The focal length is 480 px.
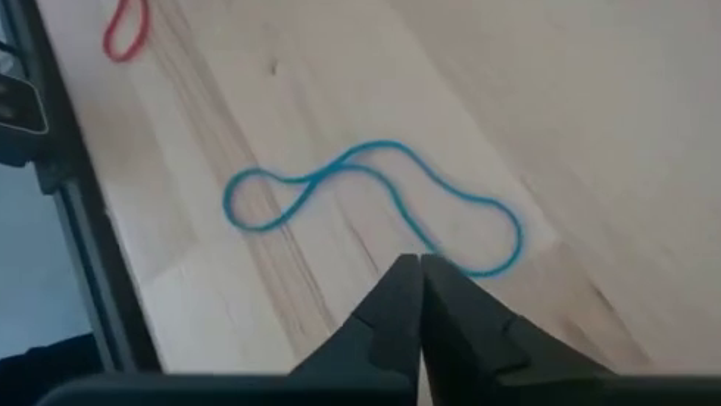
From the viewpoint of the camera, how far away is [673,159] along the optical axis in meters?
0.163

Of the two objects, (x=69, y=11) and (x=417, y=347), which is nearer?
(x=417, y=347)

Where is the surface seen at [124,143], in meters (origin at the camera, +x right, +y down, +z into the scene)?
(-0.132, -0.033, 0.270)

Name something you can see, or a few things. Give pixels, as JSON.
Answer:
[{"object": "blue rubber band", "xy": [336, 166]}]

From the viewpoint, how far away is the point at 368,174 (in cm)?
20.8

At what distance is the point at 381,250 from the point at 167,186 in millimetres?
125

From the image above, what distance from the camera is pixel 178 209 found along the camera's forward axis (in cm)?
24.6

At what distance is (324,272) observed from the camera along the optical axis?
8.18 inches

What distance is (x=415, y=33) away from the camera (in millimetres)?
212

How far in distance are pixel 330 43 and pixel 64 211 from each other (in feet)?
0.591

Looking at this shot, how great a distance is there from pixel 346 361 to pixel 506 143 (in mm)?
146

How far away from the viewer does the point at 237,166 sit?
0.236 meters

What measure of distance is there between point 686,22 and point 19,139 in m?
0.318

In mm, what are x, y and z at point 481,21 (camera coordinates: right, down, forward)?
(51, -77, 200)

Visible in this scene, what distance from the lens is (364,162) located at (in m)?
0.210

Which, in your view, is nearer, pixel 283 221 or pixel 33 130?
pixel 283 221

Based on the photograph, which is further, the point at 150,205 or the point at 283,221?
the point at 150,205

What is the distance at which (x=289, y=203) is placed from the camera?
0.724 ft
